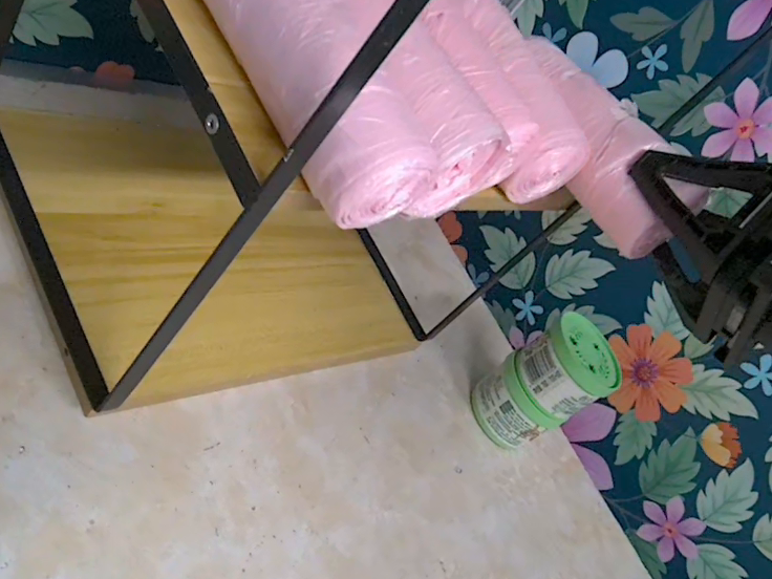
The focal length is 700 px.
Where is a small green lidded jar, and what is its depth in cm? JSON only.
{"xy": [543, 382], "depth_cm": 54.6}
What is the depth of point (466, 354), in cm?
63.7
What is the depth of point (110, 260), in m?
0.424
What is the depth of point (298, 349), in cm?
48.9
